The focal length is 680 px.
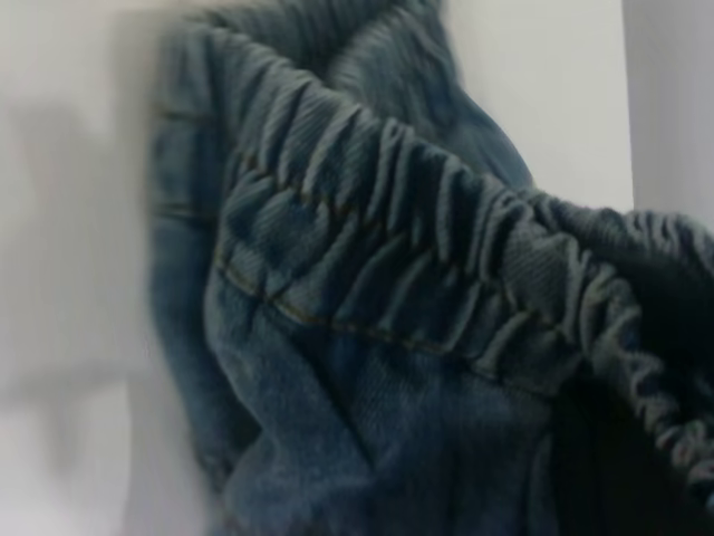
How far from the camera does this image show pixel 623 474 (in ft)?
0.312

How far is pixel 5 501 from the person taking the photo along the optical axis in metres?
0.154

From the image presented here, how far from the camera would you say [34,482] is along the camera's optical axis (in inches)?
6.23

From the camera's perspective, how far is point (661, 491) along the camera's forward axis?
9.1cm

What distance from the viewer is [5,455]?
15.3cm

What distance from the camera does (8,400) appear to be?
0.152 m

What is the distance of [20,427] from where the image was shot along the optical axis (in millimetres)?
155

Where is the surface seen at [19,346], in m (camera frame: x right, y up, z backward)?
(-0.076, -0.016, -0.152)

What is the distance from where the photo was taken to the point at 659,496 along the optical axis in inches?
3.55

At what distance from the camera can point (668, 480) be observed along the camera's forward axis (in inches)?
3.79
